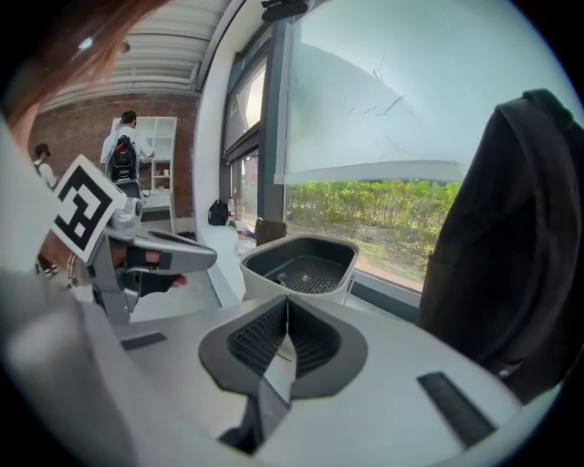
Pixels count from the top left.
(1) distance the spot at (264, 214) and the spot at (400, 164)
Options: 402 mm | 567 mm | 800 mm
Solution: 567 mm
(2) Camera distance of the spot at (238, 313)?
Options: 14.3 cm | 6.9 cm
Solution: 6.9 cm
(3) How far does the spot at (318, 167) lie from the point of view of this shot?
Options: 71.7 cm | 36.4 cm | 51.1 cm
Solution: 51.1 cm
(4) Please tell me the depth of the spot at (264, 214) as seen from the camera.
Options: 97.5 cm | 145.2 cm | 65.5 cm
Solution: 65.5 cm
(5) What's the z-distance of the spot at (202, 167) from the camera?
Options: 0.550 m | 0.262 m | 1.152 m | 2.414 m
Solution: 1.152 m
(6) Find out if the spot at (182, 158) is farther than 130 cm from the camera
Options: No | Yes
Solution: Yes
